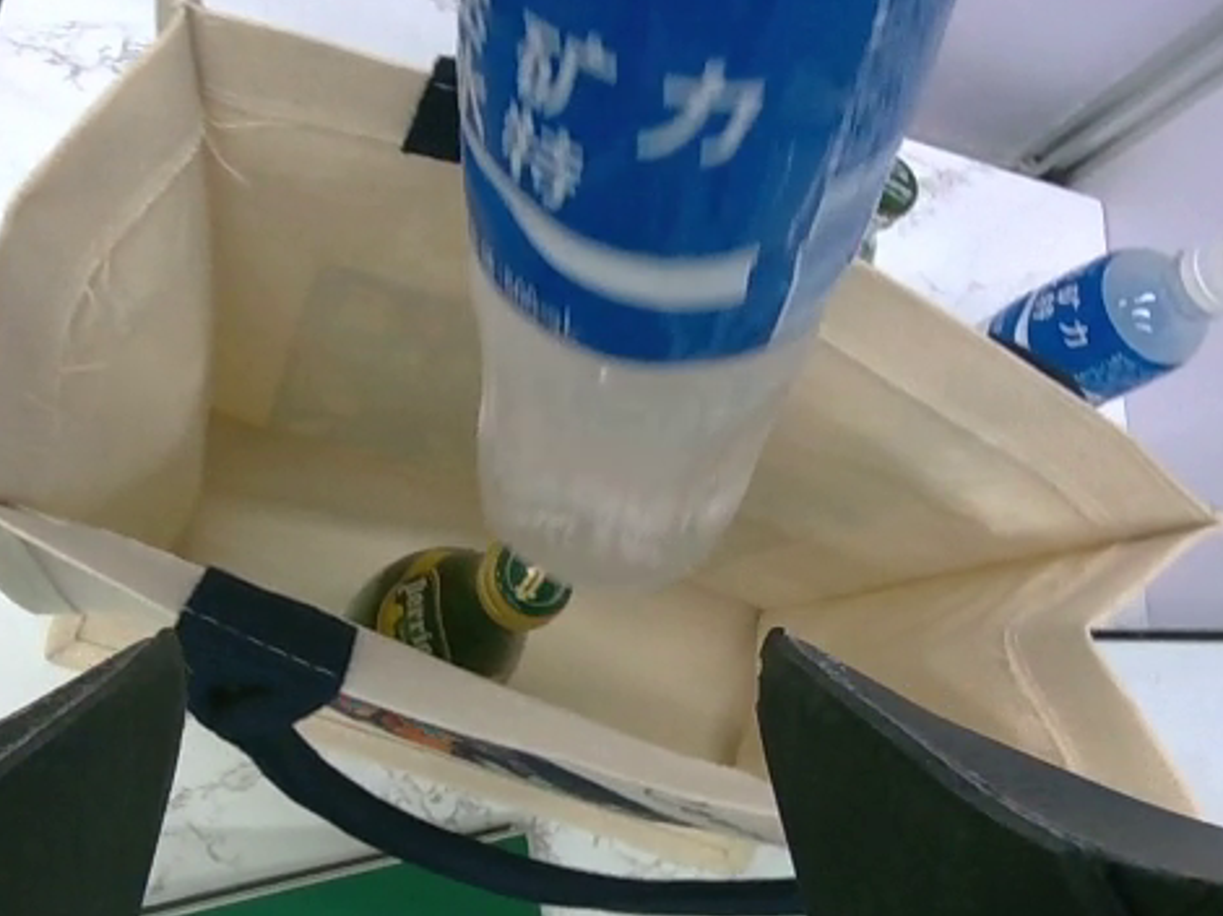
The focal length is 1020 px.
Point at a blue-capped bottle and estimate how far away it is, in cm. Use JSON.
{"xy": [1125, 318], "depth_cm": 44.4}
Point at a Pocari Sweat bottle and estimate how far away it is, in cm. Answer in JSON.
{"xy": [690, 71], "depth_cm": 11.5}
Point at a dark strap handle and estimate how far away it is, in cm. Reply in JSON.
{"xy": [269, 657], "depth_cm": 21.3}
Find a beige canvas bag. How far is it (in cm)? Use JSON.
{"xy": [888, 547], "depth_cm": 39.4}
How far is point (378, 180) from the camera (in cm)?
28.8
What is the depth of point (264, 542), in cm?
46.4
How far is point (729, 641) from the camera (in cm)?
52.3
